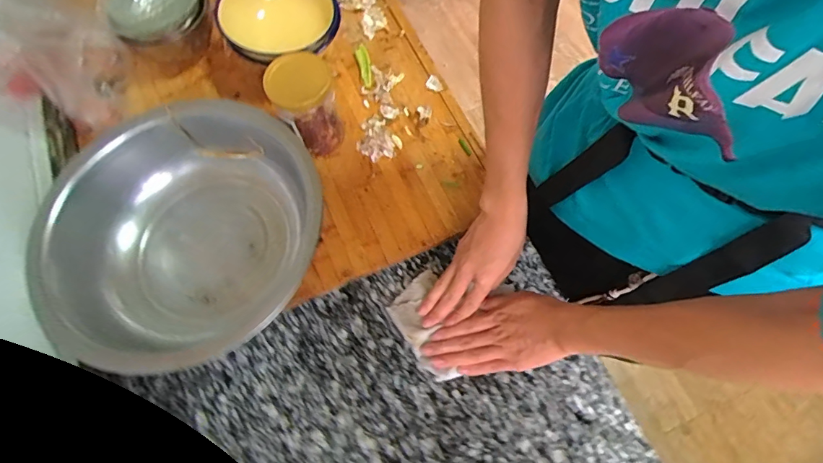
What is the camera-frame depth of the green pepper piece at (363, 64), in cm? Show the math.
Edges: (359, 45), (370, 88)
True size parallel to the image plane ≈ 7.5 cm
Size in the image = √((370 - 359)² + (88 - 45)²) = 44 px
Focal length ≈ 430 px
Distance = focal length · true size / size in the image = 430 · 7.5 / 44 = 73.3 cm
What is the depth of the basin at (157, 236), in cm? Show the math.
Edges: (28, 236), (318, 236)
True size parallel to the image plane ≈ 37.6 cm
Size in the image = 318 - 28 = 290 px
Distance = focal length · true size / size in the image = 430 · 37.6 / 290 = 55.8 cm
